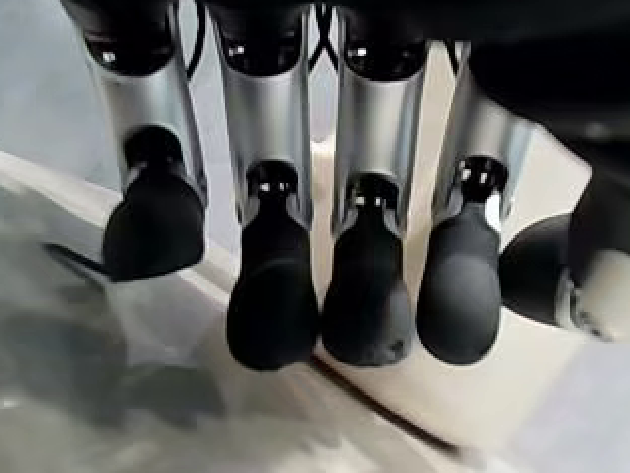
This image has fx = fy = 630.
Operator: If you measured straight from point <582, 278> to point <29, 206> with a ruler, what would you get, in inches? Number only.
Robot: 3.7
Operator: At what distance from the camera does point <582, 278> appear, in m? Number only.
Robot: 0.086
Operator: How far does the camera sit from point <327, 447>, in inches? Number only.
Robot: 3.4
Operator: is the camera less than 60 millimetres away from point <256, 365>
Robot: No.
